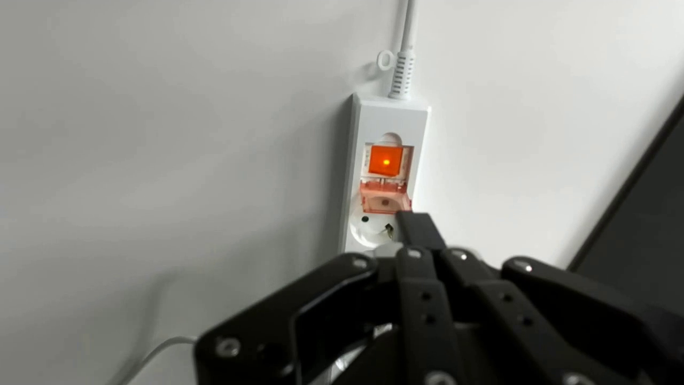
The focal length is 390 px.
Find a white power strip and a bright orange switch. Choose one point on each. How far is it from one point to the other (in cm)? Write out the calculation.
White power strip: pixel (388, 119), depth ≈ 24.9 cm
Bright orange switch: pixel (386, 155), depth ≈ 26.5 cm
Offset across the image ≈ 2.2 cm
Depth offset = 26.5 − 24.9 = 1.6 cm
Total distance = √(offset across the image² + depth offset²) = √(2.2² + 1.6²) = 2.7 cm
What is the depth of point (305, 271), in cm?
33.7
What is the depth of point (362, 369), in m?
0.083
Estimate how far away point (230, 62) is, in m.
0.267
